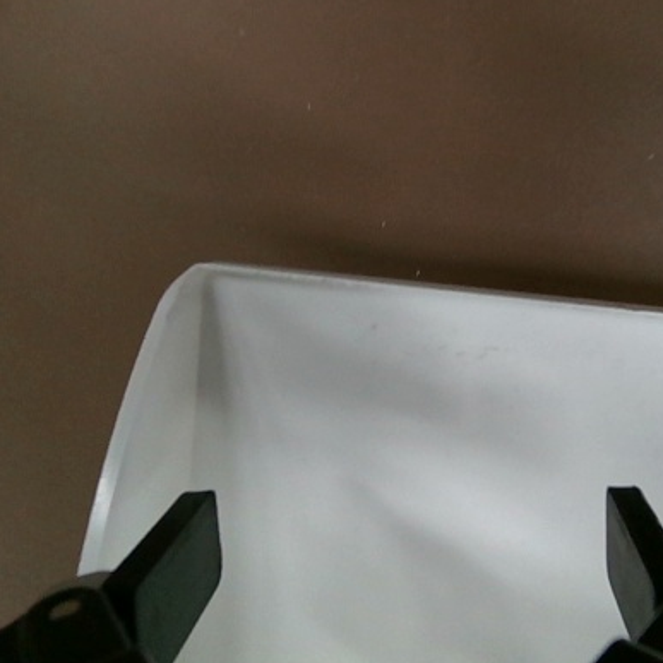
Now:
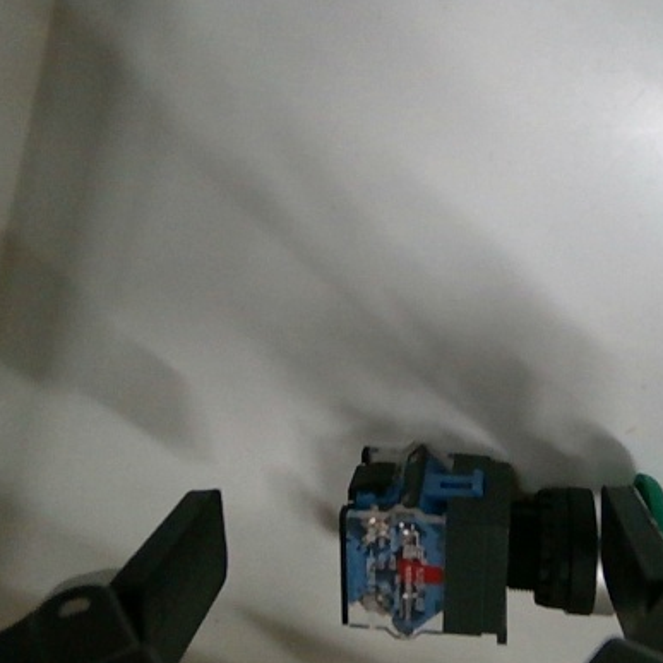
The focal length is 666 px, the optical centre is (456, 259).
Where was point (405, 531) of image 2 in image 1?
out of view
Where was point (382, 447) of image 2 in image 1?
out of view
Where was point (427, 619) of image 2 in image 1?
out of view
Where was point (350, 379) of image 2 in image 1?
out of view
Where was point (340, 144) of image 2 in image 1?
[398, 567]
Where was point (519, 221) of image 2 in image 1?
[540, 587]
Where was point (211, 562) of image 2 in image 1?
on the gripper
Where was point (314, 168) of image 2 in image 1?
[384, 588]
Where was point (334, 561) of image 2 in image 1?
out of view
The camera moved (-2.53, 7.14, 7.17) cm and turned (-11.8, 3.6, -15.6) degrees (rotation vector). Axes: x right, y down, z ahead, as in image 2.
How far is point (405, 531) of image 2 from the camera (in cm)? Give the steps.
Same point in image 1: out of view, so can't triangulate
Depth ~ 15.1 cm
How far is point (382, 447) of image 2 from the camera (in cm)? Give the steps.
Same point in image 1: out of view, so can't triangulate
Depth ~ 17.6 cm
